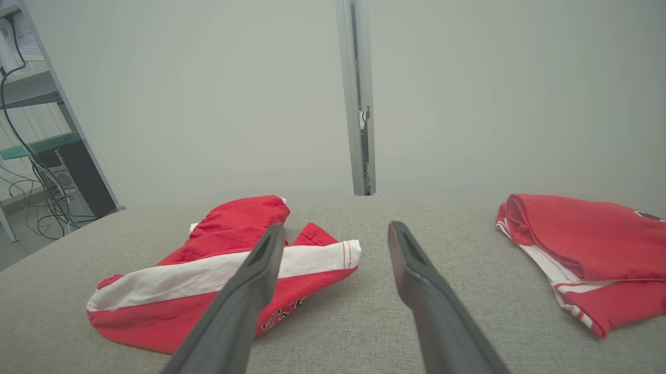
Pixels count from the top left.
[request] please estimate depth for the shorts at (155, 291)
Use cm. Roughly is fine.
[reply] 24 centimeters or so.
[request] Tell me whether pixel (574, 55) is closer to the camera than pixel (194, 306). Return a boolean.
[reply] false
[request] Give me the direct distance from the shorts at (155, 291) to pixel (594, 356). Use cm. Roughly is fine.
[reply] approx 37 centimeters
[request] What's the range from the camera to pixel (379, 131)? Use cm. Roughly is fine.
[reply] Estimated at 72 centimeters.
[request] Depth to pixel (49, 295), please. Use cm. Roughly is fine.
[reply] About 32 centimeters.
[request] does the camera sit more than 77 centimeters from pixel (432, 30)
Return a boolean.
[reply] false
